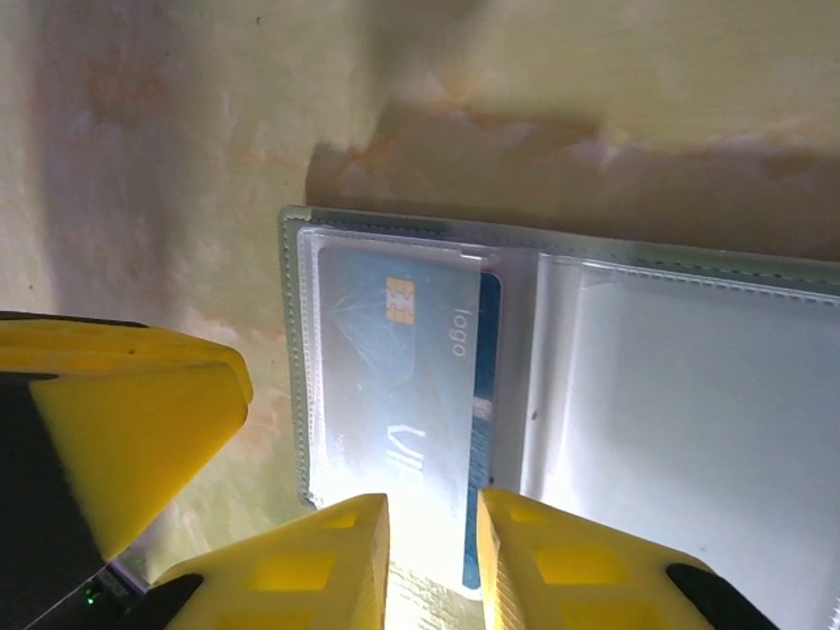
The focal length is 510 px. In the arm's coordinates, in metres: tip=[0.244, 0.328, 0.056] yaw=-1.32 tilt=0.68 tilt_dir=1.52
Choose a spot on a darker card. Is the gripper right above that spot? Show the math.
Darker card: at (486, 394)
Going straight down, the gripper lands at: (516, 446)
Gap right in the picture ≈ -0.007 m
Gap up in the picture ≈ 0.012 m
Picture right, in the arm's axes = (cos(yaw), sin(yaw)) = (cos(-1.32), sin(-1.32)) = (0.248, -0.969)
Picture up, in the arm's axes = (-sin(yaw), cos(yaw)) = (0.969, 0.248)
Move = gap right × picture right + gap up × picture up = -0.007 × (0.248, -0.969) + 0.012 × (0.969, 0.248) = (0.010, 0.010) m
New position = tip + move = (0.244, 0.328) + (0.010, 0.010) = (0.254, 0.338) m
Length of the move = √(0.010² + 0.010²) = 0.014 m
Lined up (within 0.02 m)? 0.014 < 0.02, so yes
